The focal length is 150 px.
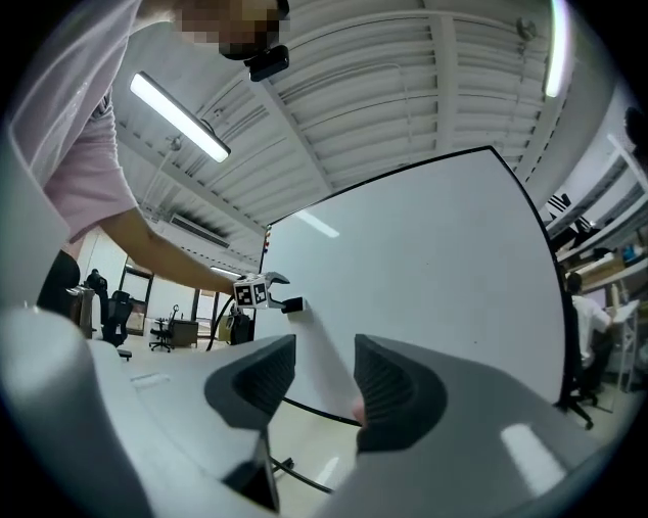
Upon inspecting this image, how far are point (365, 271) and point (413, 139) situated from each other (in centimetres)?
190.3

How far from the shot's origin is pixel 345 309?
0.489m

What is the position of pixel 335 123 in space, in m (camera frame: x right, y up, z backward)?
(0.121, 1.409, -1.291)

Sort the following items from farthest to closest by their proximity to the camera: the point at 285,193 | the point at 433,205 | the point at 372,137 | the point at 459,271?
the point at 285,193 → the point at 372,137 → the point at 433,205 → the point at 459,271

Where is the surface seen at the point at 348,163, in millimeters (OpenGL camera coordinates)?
(309, 1226, -1794)

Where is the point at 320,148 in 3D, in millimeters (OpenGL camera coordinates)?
(-43, 1301, -1591)

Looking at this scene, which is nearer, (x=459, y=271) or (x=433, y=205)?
(x=459, y=271)

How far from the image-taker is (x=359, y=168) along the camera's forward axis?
1.847 m

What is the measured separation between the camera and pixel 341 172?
75.93 inches

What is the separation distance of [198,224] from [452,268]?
4.216m

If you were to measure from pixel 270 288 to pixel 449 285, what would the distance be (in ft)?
2.362

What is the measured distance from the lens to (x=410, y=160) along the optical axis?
166.3 centimetres

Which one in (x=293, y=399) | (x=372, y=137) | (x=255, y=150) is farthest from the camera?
(x=255, y=150)

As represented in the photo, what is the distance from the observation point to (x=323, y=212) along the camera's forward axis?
696 mm

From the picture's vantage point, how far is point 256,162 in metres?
1.725

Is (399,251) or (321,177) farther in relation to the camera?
(321,177)

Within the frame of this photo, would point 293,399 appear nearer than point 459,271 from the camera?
No

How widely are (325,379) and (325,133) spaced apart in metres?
2.013

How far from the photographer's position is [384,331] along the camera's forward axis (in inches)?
15.78

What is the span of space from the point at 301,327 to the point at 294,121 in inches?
71.45

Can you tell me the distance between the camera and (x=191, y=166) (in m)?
1.570

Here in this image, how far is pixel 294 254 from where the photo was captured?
2.326 feet

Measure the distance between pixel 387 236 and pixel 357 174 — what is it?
1839 mm
